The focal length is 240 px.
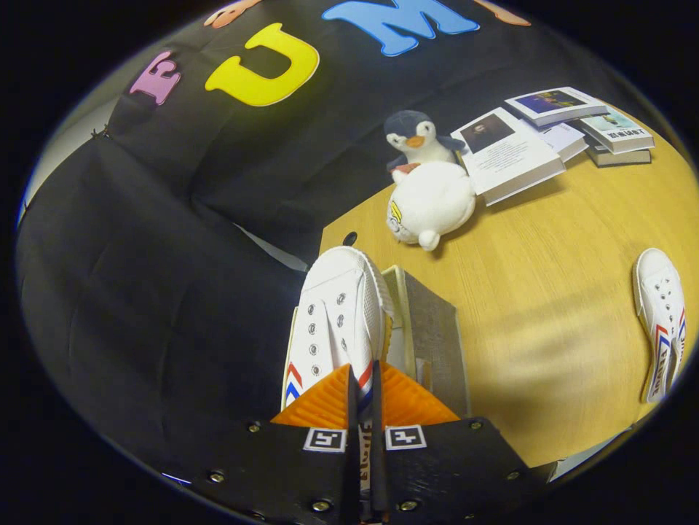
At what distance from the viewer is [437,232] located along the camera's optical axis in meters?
0.401

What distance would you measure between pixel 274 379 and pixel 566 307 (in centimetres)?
92.0

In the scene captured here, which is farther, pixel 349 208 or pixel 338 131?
pixel 349 208

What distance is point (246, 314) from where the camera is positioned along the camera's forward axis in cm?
81.4

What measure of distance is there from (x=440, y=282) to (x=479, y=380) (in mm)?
209

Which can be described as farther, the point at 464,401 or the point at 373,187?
the point at 373,187

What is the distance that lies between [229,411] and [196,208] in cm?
86.4

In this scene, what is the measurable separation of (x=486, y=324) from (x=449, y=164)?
1.072ft

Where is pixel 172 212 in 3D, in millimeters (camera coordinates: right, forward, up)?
(-665, 693, 220)

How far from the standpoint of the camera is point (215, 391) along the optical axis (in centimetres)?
58.9

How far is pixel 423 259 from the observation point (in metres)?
0.456

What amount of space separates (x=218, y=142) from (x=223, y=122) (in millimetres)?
90

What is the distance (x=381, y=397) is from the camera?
95 mm

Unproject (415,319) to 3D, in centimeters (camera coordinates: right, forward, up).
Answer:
(6.4, 22.0, -6.4)

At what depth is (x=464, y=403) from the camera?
0.250 m

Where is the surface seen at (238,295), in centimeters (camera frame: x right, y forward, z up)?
(-41.7, 81.9, -13.7)

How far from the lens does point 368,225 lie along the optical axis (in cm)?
65.9

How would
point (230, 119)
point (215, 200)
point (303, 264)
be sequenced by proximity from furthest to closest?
point (303, 264) > point (215, 200) > point (230, 119)

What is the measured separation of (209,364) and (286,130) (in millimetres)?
893

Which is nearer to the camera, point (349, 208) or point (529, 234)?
point (529, 234)

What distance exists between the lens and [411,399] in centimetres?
9.2

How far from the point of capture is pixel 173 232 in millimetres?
688

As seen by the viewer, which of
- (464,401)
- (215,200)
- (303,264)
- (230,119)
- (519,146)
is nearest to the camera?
(464,401)
